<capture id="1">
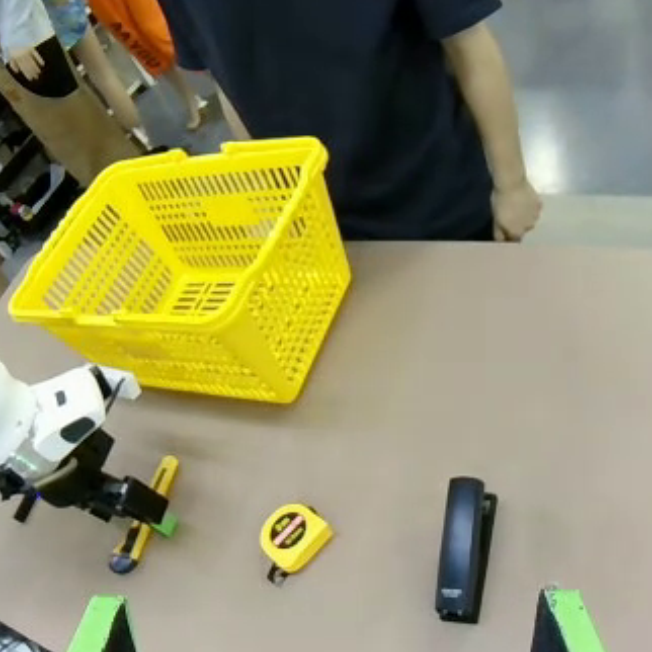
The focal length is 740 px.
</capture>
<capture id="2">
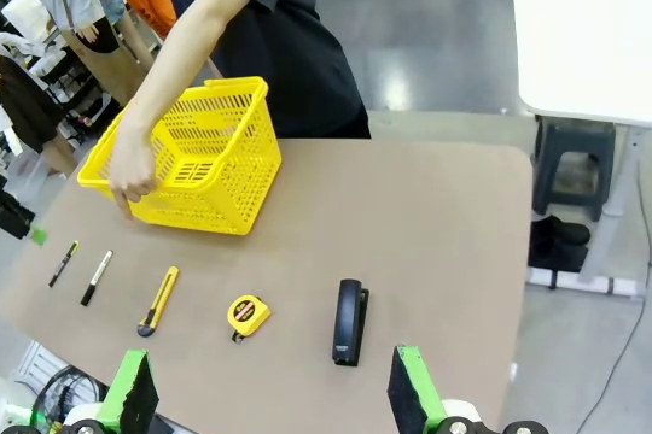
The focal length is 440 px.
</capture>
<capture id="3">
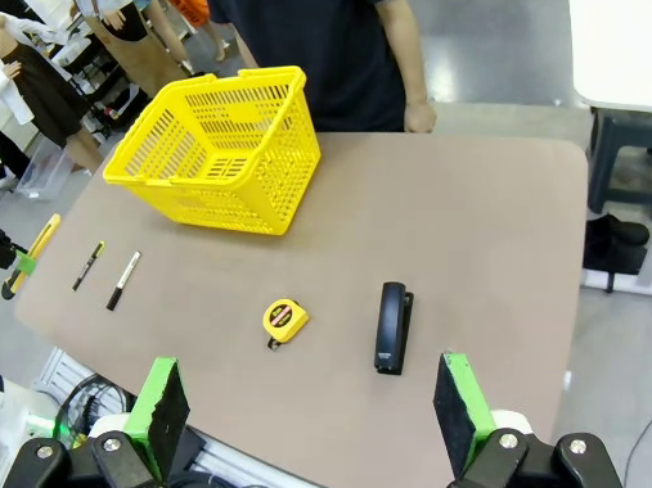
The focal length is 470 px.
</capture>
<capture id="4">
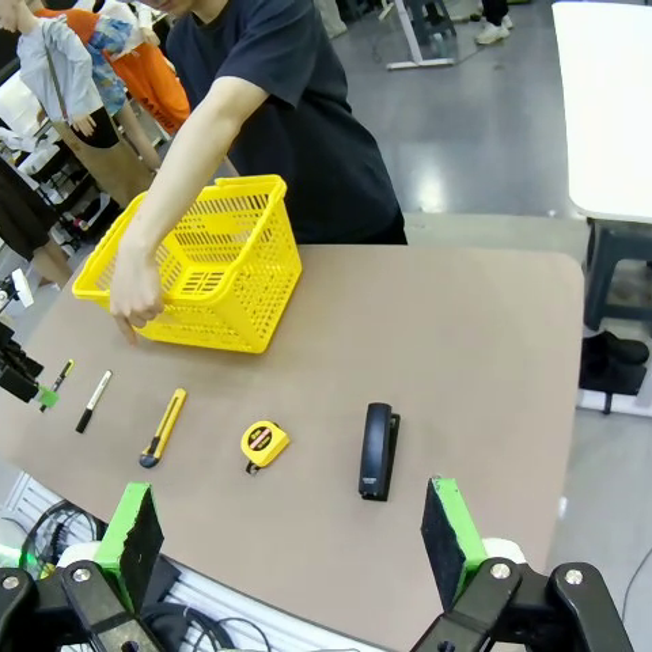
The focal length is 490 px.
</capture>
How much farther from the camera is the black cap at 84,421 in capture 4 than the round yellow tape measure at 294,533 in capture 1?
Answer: 197 millimetres
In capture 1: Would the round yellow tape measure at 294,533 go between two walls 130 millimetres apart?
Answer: Yes
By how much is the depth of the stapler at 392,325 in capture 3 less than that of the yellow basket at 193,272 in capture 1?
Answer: 426 millimetres
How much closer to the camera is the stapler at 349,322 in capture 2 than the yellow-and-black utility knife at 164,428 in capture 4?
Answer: 207 millimetres
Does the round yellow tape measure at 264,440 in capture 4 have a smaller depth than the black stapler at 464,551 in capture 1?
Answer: No
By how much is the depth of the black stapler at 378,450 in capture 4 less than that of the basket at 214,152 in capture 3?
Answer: 428 millimetres
